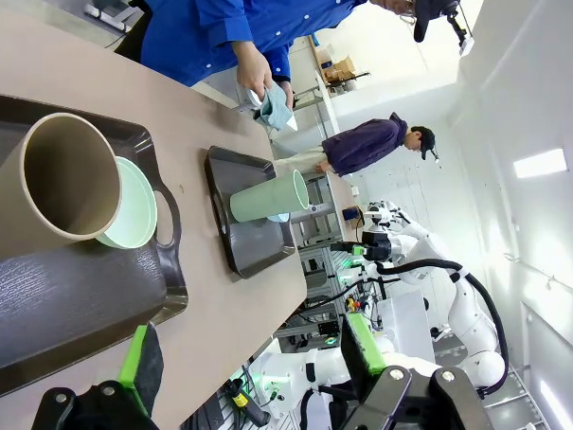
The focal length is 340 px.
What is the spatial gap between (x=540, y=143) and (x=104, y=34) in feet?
10.557

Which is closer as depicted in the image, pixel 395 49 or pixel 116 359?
pixel 116 359

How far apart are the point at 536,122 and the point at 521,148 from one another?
18.30 inches

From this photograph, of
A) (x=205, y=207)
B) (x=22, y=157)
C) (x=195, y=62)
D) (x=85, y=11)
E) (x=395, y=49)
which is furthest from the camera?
(x=395, y=49)

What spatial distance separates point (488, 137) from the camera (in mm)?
3379

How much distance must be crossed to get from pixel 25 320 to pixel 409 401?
1.119 feet

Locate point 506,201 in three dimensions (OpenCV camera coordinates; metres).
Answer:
(2.457, -0.157, 3.304)

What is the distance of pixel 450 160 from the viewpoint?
4664 mm

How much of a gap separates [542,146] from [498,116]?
841mm

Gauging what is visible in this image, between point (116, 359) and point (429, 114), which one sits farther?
point (429, 114)

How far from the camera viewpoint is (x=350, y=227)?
251.4 cm

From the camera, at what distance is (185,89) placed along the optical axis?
2.247ft

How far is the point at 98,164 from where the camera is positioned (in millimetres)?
232

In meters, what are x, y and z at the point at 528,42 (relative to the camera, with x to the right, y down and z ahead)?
(1.825, -1.295, 1.880)

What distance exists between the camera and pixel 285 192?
69.1cm

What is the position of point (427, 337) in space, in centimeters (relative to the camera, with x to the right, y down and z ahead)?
(104.0, 89.6, 227.3)

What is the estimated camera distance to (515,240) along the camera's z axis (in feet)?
10.577

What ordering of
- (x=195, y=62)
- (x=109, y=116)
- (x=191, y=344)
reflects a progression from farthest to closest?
(x=195, y=62) → (x=191, y=344) → (x=109, y=116)

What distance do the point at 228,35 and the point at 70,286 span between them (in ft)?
1.798

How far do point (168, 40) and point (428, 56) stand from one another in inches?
167.09

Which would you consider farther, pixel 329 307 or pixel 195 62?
pixel 329 307

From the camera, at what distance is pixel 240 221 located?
0.759 m

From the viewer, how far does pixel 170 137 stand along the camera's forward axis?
0.597 metres
